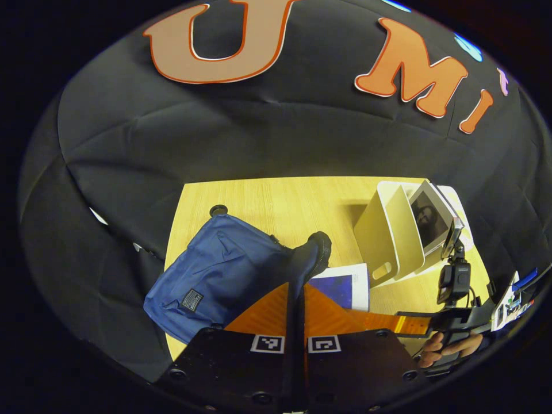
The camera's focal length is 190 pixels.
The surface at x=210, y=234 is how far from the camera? Maybe 37.2 cm.
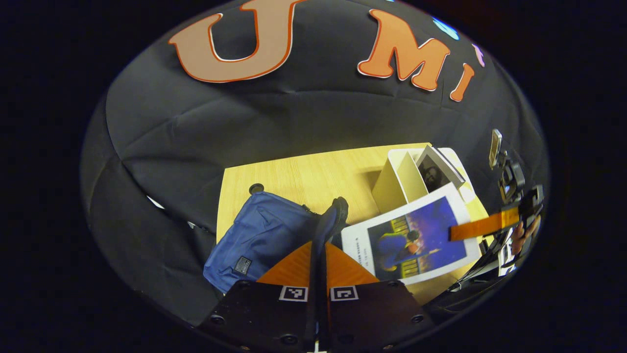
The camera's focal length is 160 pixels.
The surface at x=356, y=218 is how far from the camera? Maybe 48.1 cm.
